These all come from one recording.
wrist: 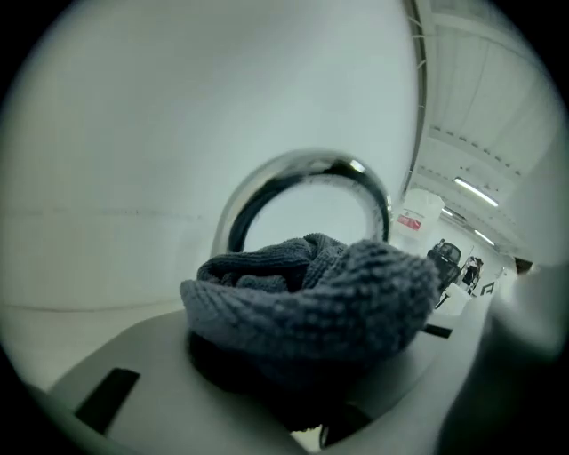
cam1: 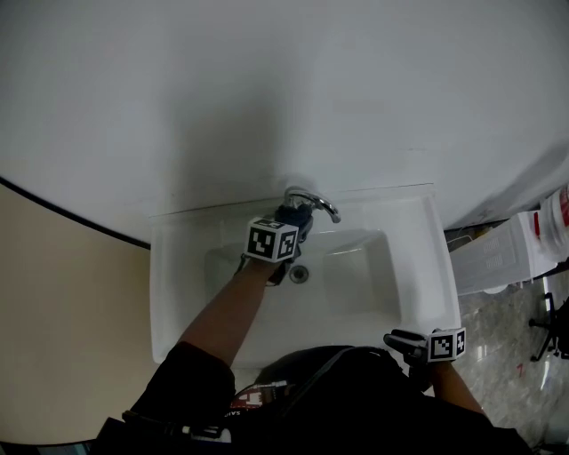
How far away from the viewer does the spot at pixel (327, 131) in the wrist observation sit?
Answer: 20 centimetres
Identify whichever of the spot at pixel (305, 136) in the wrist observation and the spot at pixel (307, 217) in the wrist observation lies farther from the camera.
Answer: the spot at pixel (307, 217) in the wrist observation
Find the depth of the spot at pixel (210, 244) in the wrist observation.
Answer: 16 centimetres
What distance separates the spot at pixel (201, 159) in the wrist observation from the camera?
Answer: 11 centimetres
